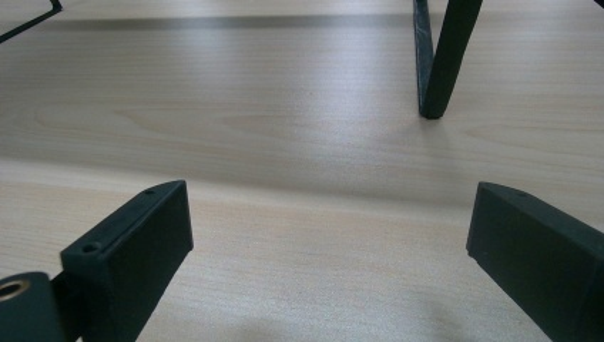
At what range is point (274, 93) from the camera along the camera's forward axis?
274mm

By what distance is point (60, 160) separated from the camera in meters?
0.238

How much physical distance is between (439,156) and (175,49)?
301mm

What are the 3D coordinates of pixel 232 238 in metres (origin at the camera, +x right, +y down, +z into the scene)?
(-0.039, 0.039, 0.178)

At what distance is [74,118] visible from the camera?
0.275 meters

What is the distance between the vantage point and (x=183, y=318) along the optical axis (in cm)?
14.9

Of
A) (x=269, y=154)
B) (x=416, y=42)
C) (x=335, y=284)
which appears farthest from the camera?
(x=416, y=42)

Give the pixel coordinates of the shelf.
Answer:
(443, 64)

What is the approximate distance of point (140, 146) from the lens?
241mm

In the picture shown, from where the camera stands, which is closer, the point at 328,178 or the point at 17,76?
the point at 328,178

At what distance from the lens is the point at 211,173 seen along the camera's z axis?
0.215m

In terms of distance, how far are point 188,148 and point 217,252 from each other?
0.317 ft

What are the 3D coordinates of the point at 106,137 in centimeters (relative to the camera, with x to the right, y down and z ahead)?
(-16.0, -2.7, 25.2)

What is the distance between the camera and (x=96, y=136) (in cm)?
25.5

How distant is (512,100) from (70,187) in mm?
336

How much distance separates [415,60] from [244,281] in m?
0.248

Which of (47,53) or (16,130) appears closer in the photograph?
(16,130)

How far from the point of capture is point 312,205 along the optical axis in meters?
0.190
